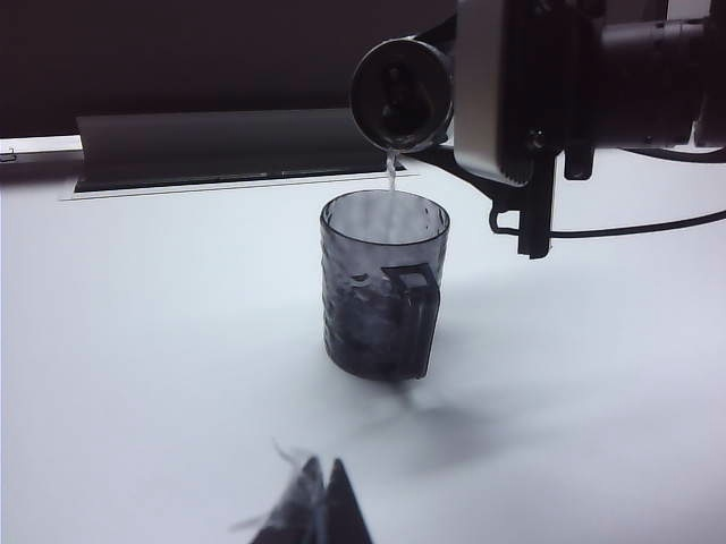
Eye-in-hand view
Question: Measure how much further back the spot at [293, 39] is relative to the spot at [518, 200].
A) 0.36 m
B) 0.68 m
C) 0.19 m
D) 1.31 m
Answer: A

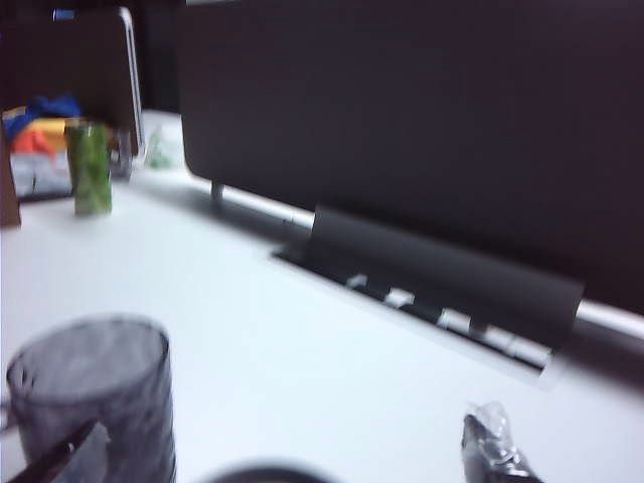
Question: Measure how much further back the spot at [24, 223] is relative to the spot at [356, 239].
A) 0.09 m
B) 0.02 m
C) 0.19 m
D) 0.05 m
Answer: A

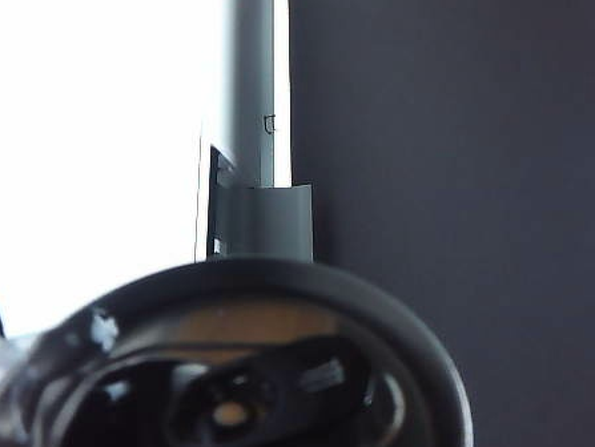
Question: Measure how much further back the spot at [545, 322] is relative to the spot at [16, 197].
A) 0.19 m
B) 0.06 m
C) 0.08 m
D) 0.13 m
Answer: A

